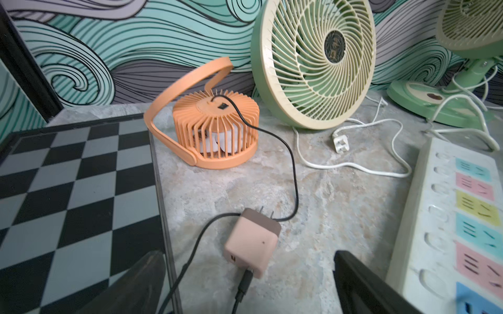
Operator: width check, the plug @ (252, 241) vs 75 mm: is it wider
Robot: no
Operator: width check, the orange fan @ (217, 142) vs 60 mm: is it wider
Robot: yes
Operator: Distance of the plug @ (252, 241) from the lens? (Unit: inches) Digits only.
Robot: 6.1
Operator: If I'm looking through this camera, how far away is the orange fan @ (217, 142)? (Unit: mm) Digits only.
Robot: 223
